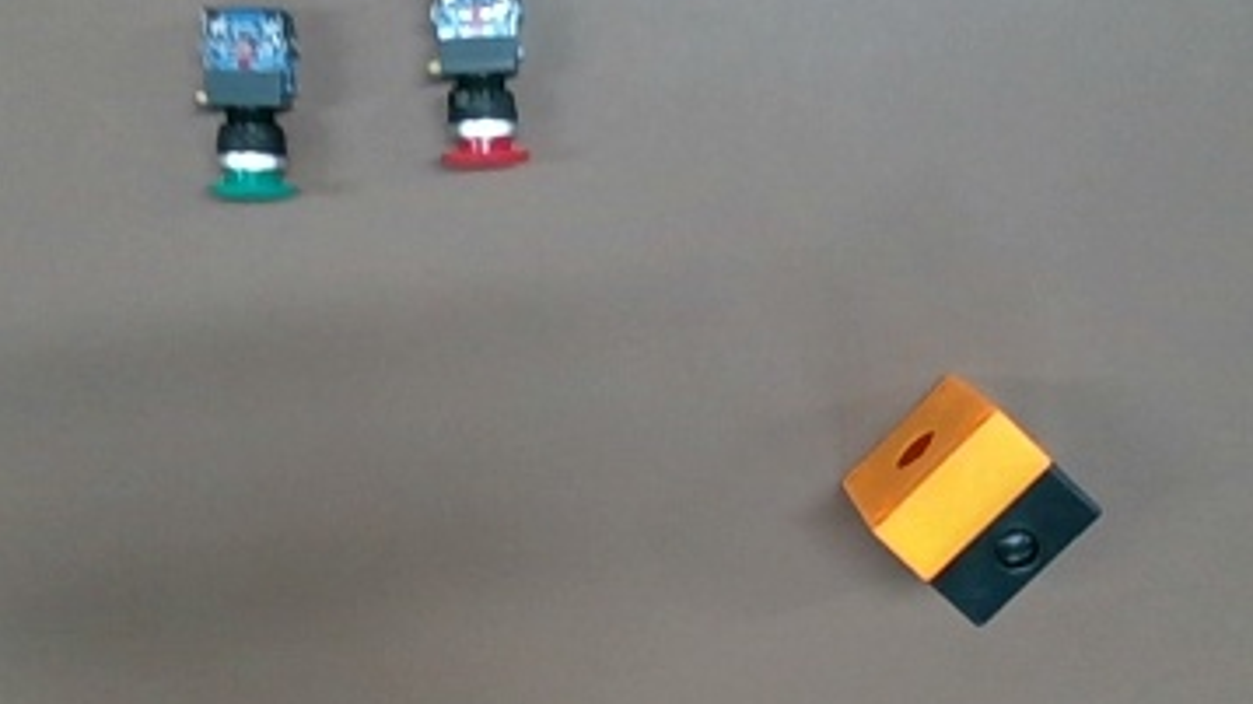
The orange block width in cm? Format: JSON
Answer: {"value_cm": 7.2}
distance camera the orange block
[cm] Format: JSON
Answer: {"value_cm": 55.9}
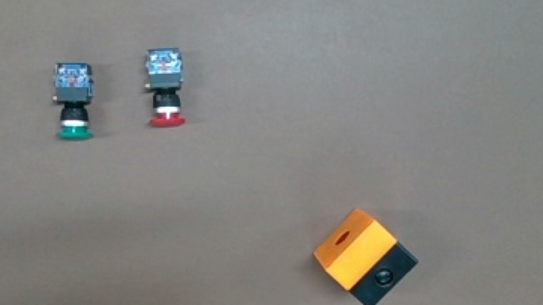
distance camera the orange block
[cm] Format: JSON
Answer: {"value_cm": 59.2}
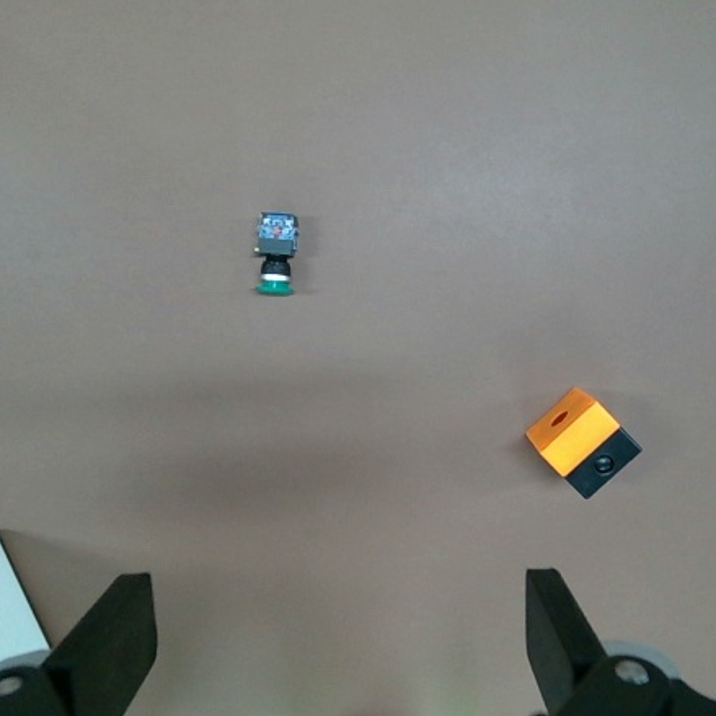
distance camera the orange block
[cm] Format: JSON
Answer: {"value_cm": 58.9}
